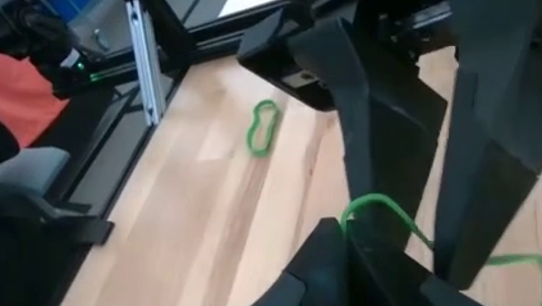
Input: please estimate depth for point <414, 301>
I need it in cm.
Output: Somewhere near 6.3 cm.
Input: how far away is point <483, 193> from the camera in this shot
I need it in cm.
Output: Maybe 9.4 cm.
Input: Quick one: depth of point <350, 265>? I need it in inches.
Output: Around 3.4 in.
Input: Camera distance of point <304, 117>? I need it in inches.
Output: Close to 15.9 in.
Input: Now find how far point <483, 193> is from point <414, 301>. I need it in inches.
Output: Straight line: 1.8 in.
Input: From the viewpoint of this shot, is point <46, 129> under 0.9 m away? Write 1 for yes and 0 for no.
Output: 0
